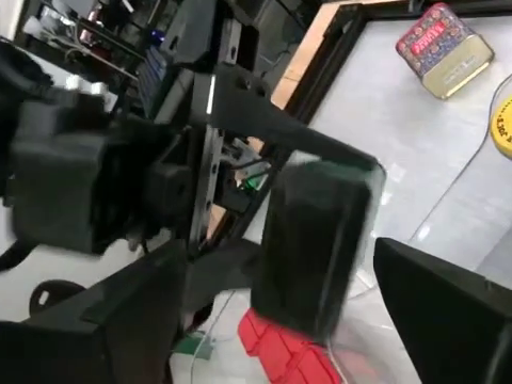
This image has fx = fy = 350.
Operator: How long is it, the red tin seen at x=443, y=43?
Robot: I make the red tin seen at x=443, y=43 about 9 cm.
Operator: How far is the red tin seen at x=443, y=43 from me, looking through this camera?
Robot: About 36 cm.
